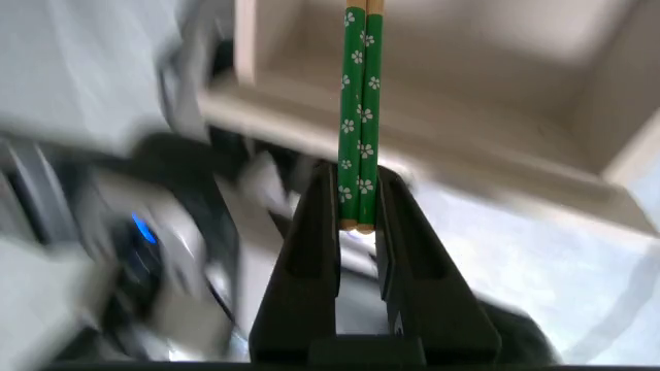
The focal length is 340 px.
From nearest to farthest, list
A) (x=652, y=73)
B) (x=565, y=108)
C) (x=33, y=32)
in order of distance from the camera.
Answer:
(x=652, y=73) → (x=565, y=108) → (x=33, y=32)

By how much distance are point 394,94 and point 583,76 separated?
7.74 inches

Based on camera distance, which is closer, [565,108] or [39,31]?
[565,108]

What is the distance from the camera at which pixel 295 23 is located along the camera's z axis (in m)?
0.377

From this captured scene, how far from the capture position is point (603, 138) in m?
0.295

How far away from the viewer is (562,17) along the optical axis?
0.330 m

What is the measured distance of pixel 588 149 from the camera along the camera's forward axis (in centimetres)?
31.1

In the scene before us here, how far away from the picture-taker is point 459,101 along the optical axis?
37.7 cm

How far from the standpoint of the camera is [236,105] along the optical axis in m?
0.298

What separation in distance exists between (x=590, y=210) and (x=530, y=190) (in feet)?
0.151

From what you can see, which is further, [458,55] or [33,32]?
[33,32]

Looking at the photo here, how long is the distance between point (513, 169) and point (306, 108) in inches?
7.52

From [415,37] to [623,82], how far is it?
7.80 inches

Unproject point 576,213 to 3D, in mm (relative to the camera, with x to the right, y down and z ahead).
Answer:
(196, 23, 264)

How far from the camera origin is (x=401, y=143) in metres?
0.299

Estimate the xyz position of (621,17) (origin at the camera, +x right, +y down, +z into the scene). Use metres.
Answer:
(0.275, -0.158, 0.313)

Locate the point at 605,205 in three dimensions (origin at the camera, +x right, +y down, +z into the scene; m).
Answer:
(0.227, 0.017, 0.273)

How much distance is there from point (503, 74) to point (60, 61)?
1.202 metres

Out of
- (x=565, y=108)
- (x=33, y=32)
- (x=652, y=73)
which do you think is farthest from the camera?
(x=33, y=32)

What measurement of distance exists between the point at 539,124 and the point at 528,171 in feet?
0.320

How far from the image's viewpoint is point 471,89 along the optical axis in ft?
1.281

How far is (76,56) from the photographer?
991 millimetres
